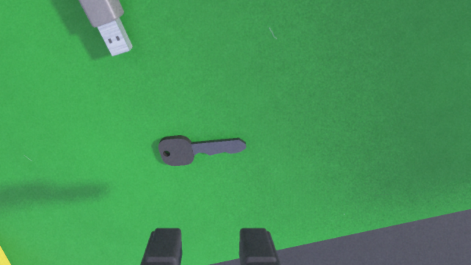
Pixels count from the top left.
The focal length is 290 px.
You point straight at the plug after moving 0.040 m left and 0.081 m up.
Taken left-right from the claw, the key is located 0.011 m left.
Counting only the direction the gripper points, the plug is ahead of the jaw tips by 0.028 m.
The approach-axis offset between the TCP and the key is 0.057 m.
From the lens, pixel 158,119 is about 0.148 m away.
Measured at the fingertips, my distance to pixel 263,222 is 0.092 m.
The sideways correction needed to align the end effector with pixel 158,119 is 0.026 m left.
